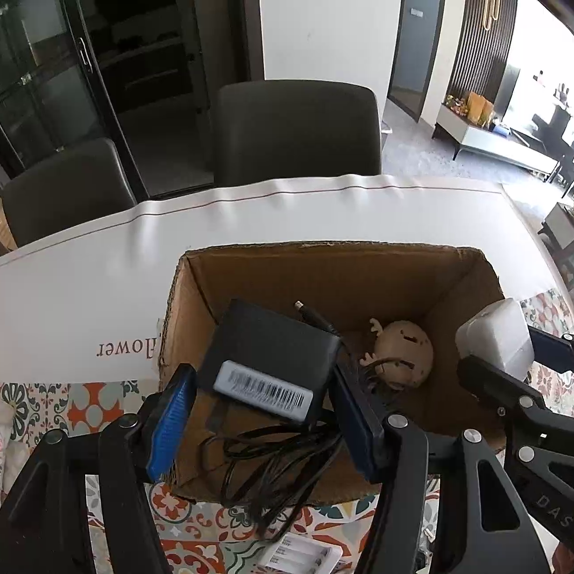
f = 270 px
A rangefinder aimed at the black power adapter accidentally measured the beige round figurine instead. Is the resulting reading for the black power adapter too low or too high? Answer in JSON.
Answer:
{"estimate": "too high"}
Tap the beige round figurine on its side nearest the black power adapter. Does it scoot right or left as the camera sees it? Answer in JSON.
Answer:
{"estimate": "right"}
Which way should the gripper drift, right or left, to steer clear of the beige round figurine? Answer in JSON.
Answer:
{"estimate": "left"}
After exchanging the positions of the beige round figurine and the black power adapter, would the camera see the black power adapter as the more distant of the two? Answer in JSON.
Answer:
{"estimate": "yes"}
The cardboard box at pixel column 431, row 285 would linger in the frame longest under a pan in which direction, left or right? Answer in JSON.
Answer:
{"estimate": "right"}
